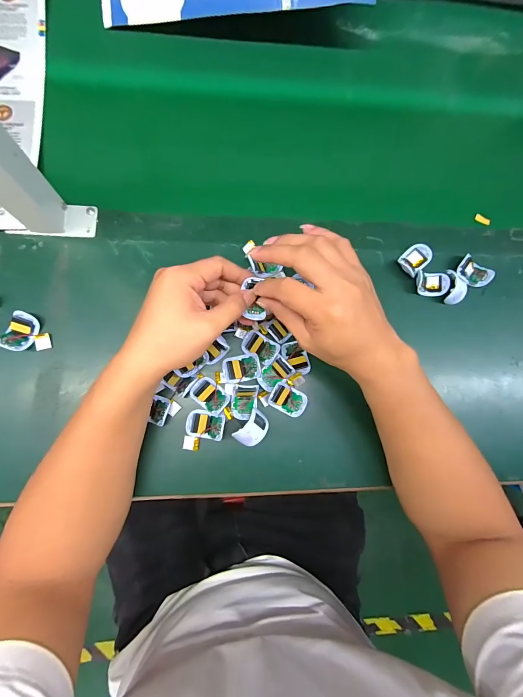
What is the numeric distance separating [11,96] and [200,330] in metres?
0.424

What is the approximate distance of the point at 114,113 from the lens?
50.4 centimetres

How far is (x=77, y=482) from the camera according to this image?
0.918ft

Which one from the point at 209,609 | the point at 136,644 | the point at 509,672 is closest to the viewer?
the point at 509,672

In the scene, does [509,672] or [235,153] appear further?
[235,153]

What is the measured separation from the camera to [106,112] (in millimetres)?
493

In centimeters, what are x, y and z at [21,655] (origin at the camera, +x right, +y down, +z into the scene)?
(-16.7, 21.4, 22.5)

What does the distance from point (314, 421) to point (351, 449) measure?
5.5 cm

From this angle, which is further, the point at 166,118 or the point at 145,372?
the point at 166,118

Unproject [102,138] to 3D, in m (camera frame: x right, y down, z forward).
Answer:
(-0.247, -0.328, 0.504)

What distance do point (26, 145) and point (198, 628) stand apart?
1.947 feet

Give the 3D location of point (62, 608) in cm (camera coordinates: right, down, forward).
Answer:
(-16.6, 21.6, 26.9)

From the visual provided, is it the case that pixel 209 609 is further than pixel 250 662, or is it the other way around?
pixel 209 609

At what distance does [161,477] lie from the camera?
0.369 meters

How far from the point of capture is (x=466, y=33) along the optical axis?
1.835 feet

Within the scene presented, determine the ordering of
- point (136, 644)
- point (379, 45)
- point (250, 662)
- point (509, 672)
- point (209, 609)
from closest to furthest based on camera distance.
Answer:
point (509, 672) → point (250, 662) → point (209, 609) → point (136, 644) → point (379, 45)

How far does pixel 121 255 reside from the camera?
0.387 meters

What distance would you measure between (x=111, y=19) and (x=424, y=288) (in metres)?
0.557

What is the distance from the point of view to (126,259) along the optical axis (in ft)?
1.270

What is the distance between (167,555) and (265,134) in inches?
32.73

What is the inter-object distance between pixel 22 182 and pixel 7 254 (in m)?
0.111

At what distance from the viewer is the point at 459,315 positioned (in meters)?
0.424

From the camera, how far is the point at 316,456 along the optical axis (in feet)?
1.226
